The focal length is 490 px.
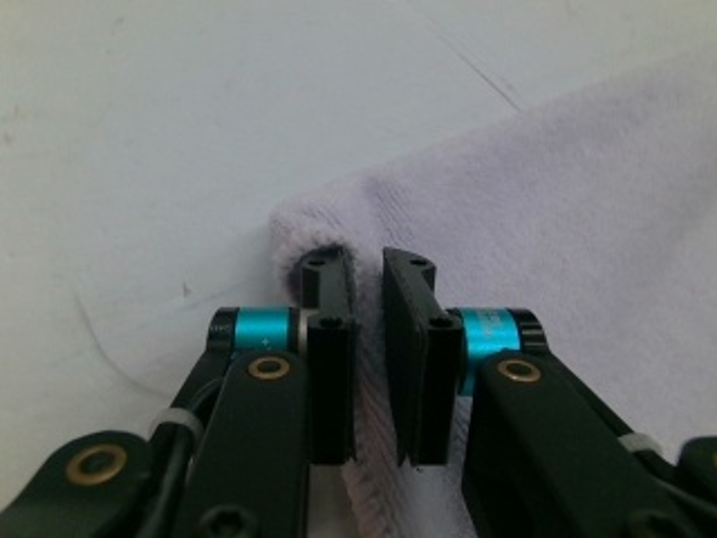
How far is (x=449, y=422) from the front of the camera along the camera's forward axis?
80 mm

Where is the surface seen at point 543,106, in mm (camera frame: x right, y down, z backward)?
(62, -55, -170)

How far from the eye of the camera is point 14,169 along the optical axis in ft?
0.399

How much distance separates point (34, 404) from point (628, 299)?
0.132 meters

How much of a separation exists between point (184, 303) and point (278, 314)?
38 mm

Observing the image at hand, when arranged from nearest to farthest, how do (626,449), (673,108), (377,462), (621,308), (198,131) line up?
1. (626,449)
2. (377,462)
3. (621,308)
4. (198,131)
5. (673,108)

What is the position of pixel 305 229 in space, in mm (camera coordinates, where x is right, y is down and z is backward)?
(-11, -8, -102)

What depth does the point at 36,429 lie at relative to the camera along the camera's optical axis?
0.090m

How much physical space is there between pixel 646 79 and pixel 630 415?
0.140 metres

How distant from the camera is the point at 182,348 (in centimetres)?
10.4

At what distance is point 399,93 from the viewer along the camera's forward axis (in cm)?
16.4

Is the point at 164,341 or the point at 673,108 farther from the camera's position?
the point at 673,108

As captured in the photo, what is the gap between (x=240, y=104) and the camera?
0.149m

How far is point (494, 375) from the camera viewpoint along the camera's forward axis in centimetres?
7.0

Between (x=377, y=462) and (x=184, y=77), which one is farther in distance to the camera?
(x=184, y=77)

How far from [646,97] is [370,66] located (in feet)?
0.322

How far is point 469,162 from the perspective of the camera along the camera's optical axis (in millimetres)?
139

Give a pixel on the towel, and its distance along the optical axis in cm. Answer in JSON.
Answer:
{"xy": [534, 211], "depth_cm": 13.5}
